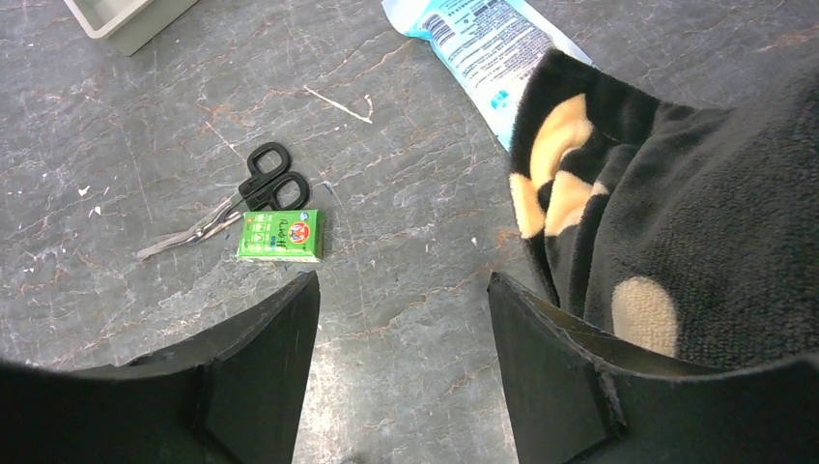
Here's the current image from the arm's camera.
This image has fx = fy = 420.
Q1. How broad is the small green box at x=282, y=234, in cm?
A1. 3.5 centimetres

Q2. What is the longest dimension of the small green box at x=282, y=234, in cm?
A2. 5.8 centimetres

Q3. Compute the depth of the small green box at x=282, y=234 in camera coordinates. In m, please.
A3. 0.291 metres

